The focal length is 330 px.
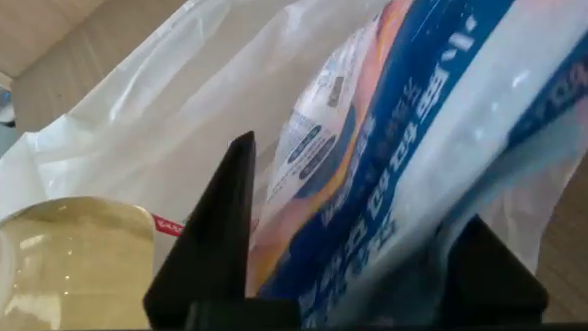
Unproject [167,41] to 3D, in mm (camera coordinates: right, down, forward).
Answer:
(-78, -77, 198)

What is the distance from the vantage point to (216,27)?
19.6 centimetres

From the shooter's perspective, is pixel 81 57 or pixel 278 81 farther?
pixel 81 57

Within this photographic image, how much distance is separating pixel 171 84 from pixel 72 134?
0.068 meters

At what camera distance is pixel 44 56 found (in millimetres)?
454

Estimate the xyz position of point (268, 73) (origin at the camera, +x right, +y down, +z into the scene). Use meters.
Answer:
(-0.017, -0.063, 0.219)

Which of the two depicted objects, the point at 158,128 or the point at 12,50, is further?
the point at 12,50

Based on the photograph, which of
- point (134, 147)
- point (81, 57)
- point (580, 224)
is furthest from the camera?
point (81, 57)

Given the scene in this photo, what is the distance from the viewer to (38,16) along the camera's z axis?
0.429m

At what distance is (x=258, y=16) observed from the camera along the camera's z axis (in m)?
0.198

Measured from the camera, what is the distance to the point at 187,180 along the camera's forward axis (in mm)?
236

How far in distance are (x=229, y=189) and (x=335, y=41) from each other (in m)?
0.158

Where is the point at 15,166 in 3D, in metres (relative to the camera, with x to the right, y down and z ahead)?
(-0.152, 0.001, 0.174)

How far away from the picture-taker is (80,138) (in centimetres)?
20.1

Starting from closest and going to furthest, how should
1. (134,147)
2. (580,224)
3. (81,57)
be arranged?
(580,224), (134,147), (81,57)

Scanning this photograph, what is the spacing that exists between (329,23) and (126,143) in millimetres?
155

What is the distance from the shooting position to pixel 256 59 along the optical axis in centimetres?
21.2

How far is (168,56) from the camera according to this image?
0.653 ft

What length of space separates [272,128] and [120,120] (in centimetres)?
10.1

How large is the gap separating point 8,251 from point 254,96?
16.1cm

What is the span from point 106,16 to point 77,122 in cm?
32.7

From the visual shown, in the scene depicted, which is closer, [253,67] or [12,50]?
[253,67]

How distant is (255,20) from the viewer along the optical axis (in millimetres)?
198
